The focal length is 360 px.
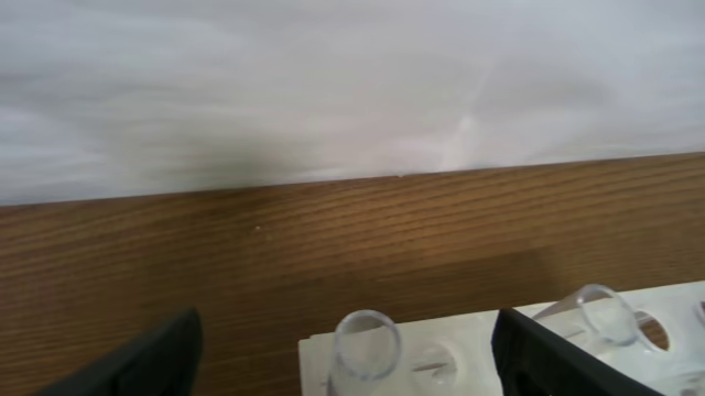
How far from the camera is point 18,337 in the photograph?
7.83 inches

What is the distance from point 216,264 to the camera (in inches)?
9.18

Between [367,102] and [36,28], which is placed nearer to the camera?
[36,28]

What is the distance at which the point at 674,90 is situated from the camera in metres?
0.272

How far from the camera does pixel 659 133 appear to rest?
0.308 m

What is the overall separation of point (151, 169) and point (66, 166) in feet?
0.167

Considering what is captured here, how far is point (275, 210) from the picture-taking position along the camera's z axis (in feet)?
0.860

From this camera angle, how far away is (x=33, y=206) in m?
0.249

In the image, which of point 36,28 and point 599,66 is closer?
point 36,28

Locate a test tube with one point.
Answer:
[366,343]

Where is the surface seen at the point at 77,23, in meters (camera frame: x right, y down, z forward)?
(-0.123, -0.081, 0.162)

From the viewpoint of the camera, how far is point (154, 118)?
212 mm

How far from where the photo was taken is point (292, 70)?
201 mm

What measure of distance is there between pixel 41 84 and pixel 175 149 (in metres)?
0.074

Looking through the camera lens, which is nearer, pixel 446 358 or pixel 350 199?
pixel 446 358

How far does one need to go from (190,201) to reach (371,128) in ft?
0.465

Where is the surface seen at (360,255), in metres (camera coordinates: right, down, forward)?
(0.011, 0.039, 0.245)

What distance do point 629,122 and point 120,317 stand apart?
398 millimetres
